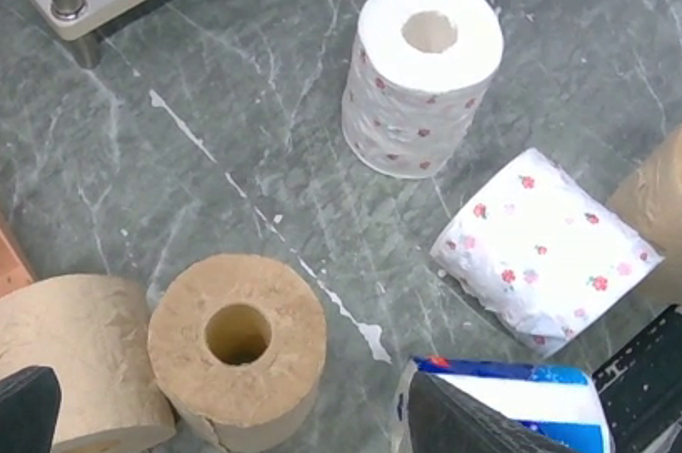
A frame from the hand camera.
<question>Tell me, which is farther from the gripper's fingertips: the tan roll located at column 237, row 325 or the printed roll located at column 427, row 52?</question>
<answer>The printed roll.</answer>
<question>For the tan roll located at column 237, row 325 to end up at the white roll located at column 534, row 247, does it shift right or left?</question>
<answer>Right.</answer>
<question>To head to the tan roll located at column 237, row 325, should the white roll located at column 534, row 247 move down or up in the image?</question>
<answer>Down.</answer>
